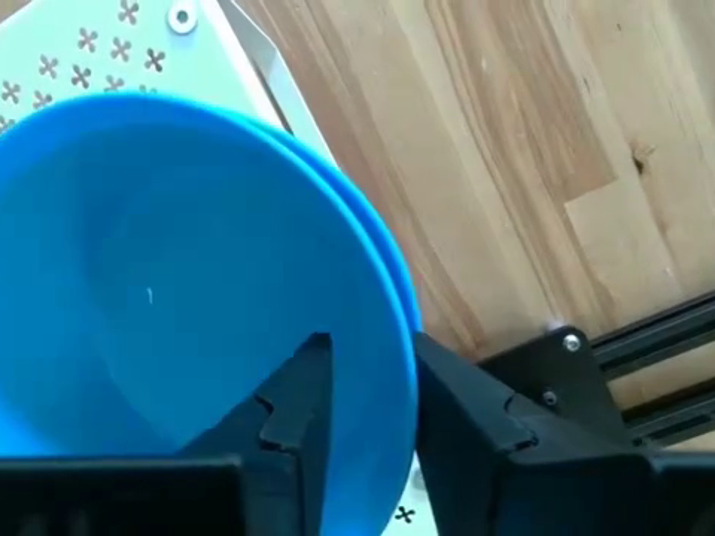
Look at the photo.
The Euclidean distance from the tray @ column 6, row 75 to the spot at pixel column 638, row 43 measures 0.315 m.
The spot at pixel column 115, row 444 sits 0.132 m from the camera.
The Euclidean distance from the spot at pixel column 380, row 103 to the spot at pixel column 319, row 389 measures 0.255 m.
Of the spot at pixel column 347, row 33 and the tray @ column 6, row 75, the more distant from the viewpoint is the spot at pixel column 347, row 33.
The spot at pixel column 380, row 103 appears at a camera distance of 0.301 m.
